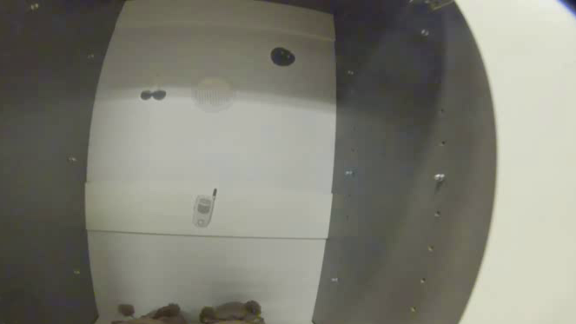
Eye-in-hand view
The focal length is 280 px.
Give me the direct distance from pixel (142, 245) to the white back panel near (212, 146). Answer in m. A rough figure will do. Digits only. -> 0.18
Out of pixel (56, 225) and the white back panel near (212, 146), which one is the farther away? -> white back panel near (212, 146)
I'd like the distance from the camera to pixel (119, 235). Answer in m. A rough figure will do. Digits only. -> 0.31
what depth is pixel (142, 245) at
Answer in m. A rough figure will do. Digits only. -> 0.32
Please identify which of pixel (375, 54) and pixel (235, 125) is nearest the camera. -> pixel (375, 54)
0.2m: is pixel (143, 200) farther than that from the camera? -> Yes.
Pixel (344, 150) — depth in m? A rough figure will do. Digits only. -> 0.38
